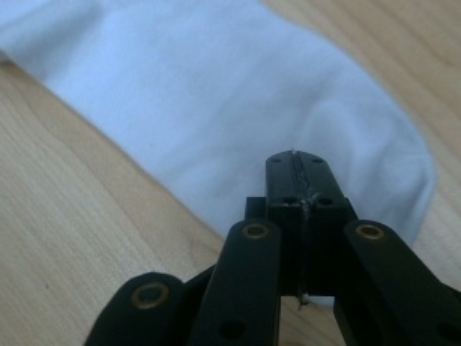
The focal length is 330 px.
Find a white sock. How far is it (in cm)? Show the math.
Location: (210, 86)
Edge pixels: (149, 172), (268, 10)
Apparent size = sqrt((268 - 149)^2 + (172 - 10)^2) = 201 px
Real size ≈ 8.3 cm
Distance = focal length * real size / apparent size = 330 * 8.3 / 201 = 13.6 cm
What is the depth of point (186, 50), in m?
0.130
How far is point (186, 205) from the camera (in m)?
0.118
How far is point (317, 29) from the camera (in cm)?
13.8
